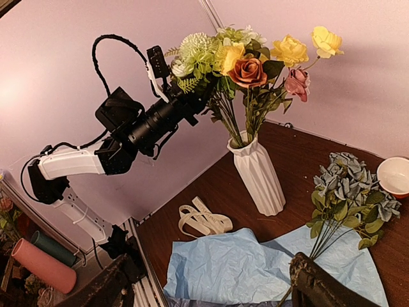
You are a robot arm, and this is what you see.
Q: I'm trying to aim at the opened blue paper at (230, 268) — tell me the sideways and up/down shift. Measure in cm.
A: right 5.3, then down 34.9
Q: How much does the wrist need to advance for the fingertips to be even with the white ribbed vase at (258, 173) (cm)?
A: 35.0
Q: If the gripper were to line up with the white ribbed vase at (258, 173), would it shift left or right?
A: right
